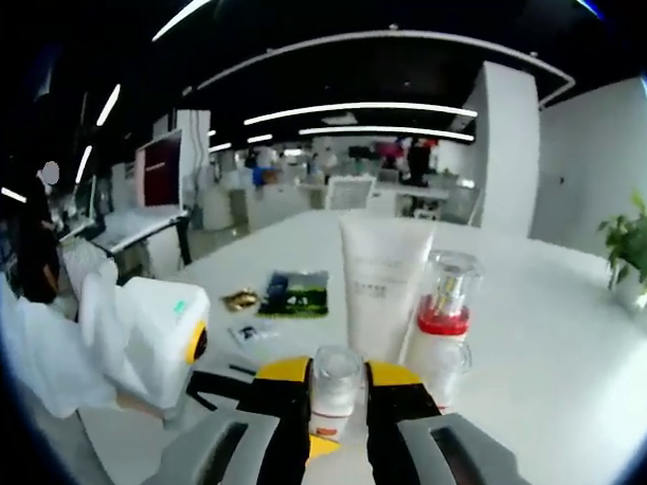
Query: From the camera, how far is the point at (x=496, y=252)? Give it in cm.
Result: About 57.7 centimeters from the camera.
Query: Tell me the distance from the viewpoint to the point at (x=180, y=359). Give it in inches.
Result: 3.1 inches or so.
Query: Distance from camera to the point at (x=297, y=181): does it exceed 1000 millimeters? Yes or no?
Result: Yes
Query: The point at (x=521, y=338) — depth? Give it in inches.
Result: 9.0 inches or so.
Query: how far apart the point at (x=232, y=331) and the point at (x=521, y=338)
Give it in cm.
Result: Around 45.7 centimeters, point to point.
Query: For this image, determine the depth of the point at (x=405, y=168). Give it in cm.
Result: Depth: 337.5 centimeters.
